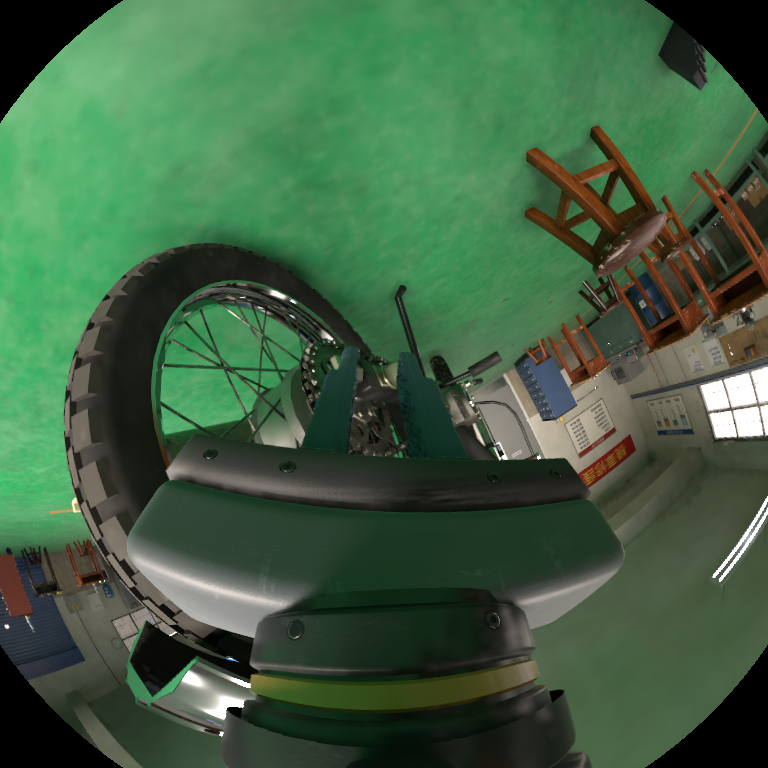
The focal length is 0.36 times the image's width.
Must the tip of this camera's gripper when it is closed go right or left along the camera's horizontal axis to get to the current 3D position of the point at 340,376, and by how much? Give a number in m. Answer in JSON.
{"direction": "left", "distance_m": 0.019}

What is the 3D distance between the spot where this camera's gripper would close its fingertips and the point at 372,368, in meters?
0.097

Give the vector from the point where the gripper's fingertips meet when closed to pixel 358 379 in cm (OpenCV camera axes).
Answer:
(-2.0, 1.0, 5.7)

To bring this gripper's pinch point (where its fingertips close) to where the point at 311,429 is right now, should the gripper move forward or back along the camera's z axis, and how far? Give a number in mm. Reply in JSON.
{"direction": "back", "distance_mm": 104}

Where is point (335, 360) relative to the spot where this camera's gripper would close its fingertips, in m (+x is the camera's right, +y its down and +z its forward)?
(-0.040, -0.007, 0.045)

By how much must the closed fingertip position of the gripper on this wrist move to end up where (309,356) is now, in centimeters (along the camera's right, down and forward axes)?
(-7.4, -1.4, 7.9)

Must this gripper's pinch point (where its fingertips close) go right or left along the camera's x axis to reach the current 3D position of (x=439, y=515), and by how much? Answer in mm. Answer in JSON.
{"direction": "right", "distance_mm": 17}

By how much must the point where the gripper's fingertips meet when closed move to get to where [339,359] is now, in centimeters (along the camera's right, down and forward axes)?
(-3.7, -0.8, 4.8)

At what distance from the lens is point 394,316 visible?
88.9cm

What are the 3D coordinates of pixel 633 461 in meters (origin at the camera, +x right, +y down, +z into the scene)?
(5.537, 1.720, 4.294)

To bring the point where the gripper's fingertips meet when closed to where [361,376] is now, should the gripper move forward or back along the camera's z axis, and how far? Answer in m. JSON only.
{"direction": "forward", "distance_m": 0.063}

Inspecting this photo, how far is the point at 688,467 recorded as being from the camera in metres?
2.587

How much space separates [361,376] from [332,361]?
0.033 m

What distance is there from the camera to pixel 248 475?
6.4cm

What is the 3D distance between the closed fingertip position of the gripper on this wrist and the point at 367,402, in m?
0.156

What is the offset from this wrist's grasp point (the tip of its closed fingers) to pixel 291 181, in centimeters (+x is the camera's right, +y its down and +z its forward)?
(-12.9, -27.7, 10.7)

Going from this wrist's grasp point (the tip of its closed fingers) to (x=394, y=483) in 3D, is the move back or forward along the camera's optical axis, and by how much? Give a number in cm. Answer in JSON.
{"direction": "back", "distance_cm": 13.8}

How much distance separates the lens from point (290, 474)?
6.7cm
